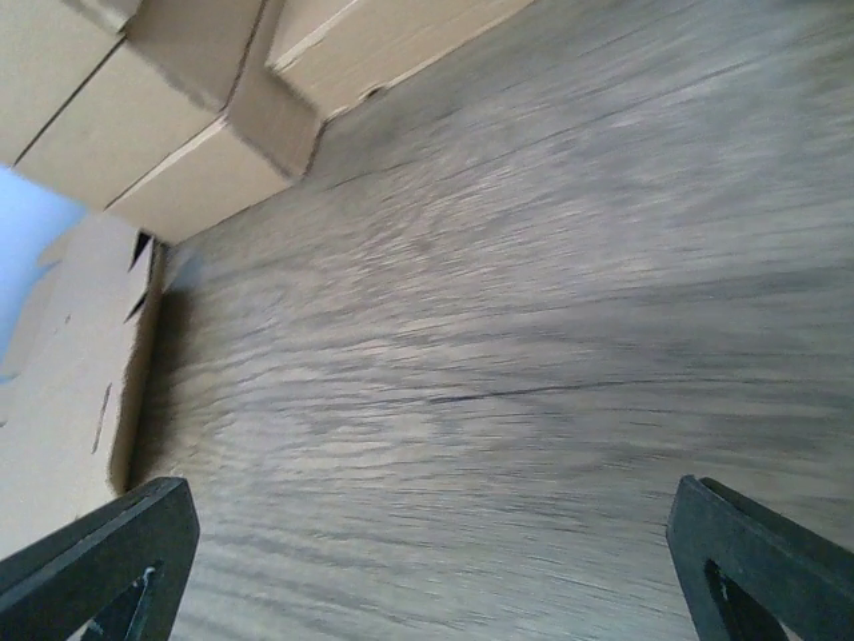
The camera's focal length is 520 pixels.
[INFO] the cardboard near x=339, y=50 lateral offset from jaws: Left by 55 millimeters
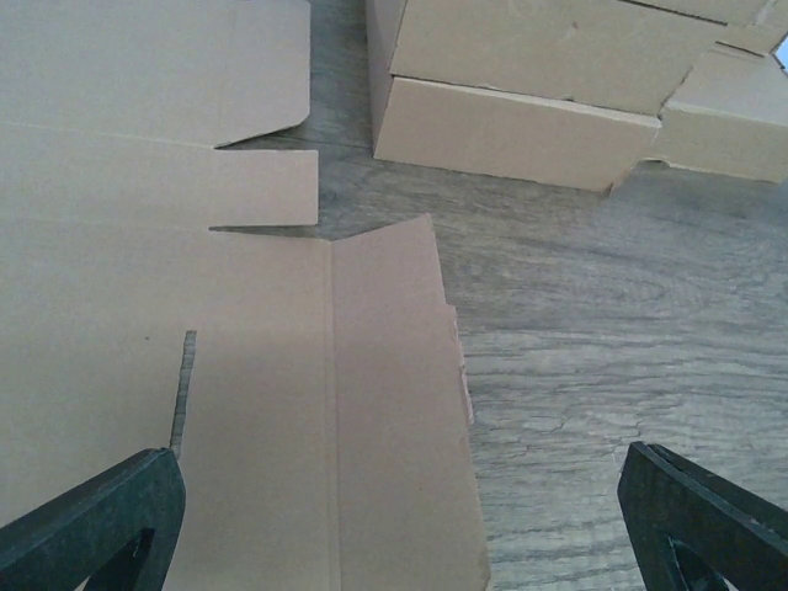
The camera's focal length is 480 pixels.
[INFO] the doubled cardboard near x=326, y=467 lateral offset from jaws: Left by 31 millimeters
